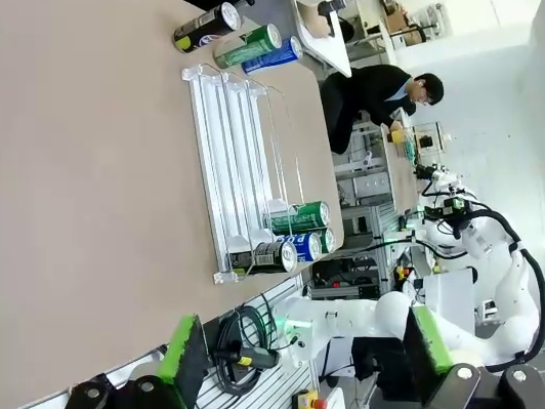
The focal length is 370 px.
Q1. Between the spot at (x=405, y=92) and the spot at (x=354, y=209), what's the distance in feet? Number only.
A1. 3.0

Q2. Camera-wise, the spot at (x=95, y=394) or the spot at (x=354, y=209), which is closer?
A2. spot at (x=95, y=394)

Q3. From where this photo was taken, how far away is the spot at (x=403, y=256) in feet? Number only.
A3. 8.7

